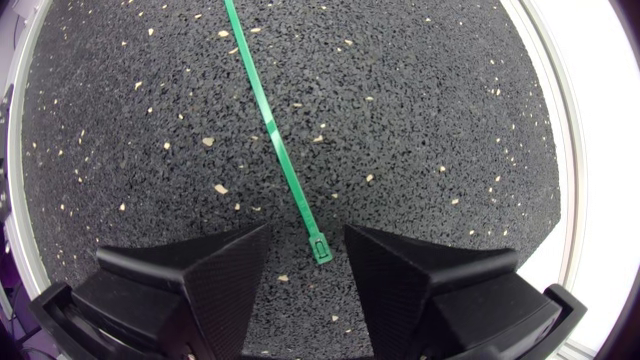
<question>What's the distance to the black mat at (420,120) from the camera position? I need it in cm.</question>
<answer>about 12.3 centimeters</answer>
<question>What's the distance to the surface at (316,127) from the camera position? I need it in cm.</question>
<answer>about 11.7 centimeters</answer>
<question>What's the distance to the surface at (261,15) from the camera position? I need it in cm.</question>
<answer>about 11.4 centimeters</answer>
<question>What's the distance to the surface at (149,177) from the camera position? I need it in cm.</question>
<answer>about 10.7 centimeters</answer>
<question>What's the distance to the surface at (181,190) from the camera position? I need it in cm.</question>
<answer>about 11.0 centimeters</answer>
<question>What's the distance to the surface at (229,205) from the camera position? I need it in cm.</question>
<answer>about 11.2 centimeters</answer>
